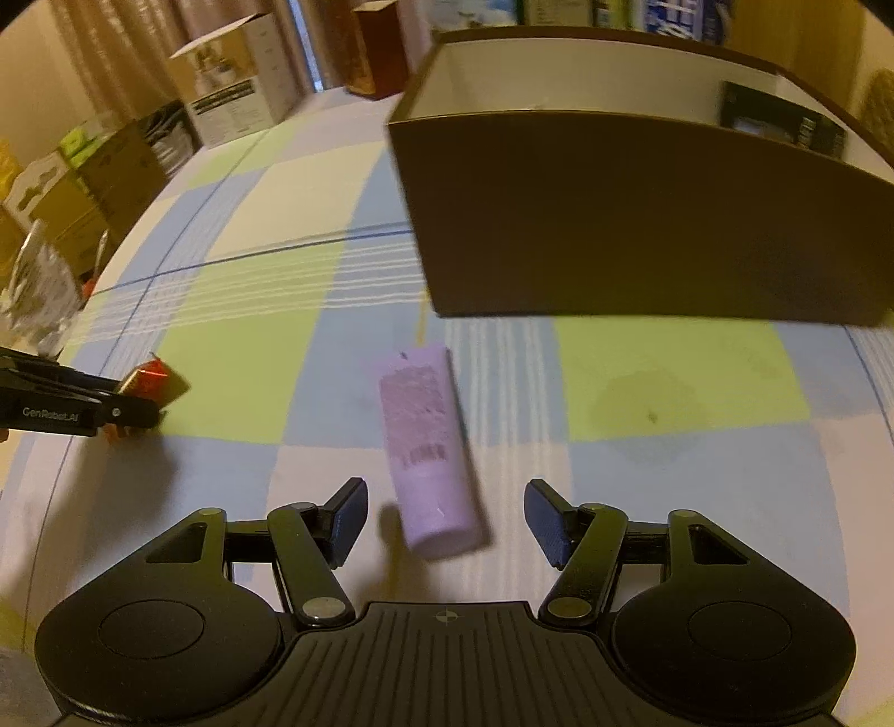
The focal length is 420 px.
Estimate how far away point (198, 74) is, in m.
0.40
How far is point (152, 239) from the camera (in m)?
0.39
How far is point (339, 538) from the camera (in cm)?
9.9
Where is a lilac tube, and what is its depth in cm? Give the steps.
Pixel: (423, 440)
Edges: (389, 460), (462, 446)
Size in pixels = sqrt((462 - 389)^2 + (460 - 446)^2) = 74 px
True size ≈ 3.1 cm
Depth = focal length * true size / size in pixels = 420 * 3.1 / 74 = 17.6 cm
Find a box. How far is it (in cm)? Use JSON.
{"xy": [234, 81], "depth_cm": 42.2}
